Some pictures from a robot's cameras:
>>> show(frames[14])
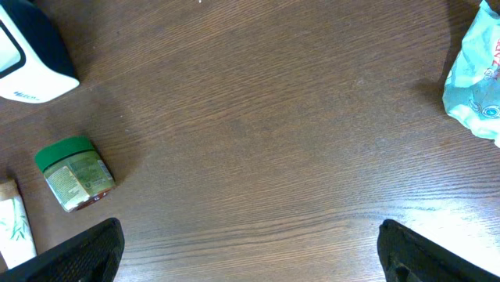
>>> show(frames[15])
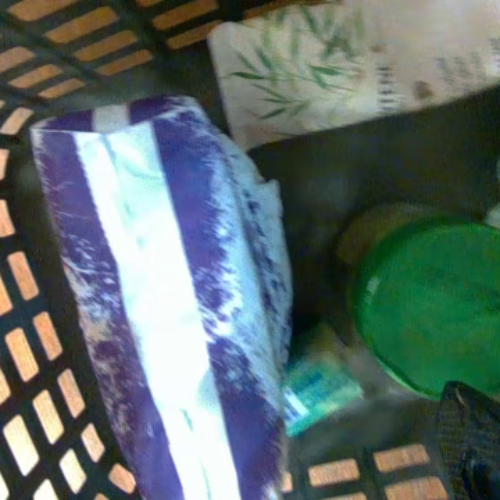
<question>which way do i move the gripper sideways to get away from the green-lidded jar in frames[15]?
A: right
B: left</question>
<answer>B</answer>
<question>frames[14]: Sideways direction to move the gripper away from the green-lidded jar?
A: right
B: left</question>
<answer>A</answer>
